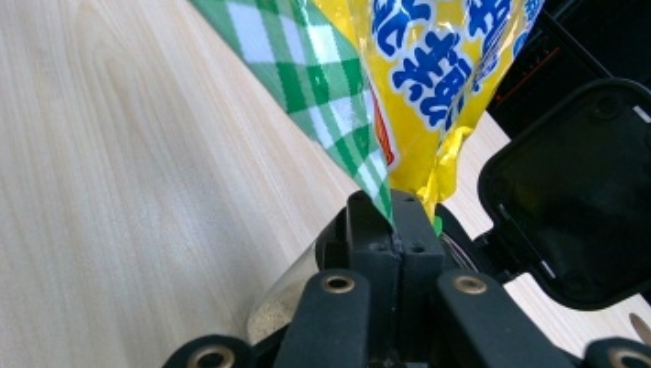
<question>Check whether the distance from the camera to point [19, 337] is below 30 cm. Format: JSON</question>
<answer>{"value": true}</answer>
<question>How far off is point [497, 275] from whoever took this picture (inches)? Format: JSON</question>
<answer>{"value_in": 6.5}</answer>
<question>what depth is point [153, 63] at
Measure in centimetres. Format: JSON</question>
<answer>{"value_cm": 26.1}</answer>
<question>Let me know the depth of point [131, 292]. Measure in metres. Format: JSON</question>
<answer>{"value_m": 0.165}</answer>
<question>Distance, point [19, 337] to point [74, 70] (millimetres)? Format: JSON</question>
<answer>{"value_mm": 146}</answer>
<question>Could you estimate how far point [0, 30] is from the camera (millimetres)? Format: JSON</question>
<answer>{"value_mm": 215}</answer>
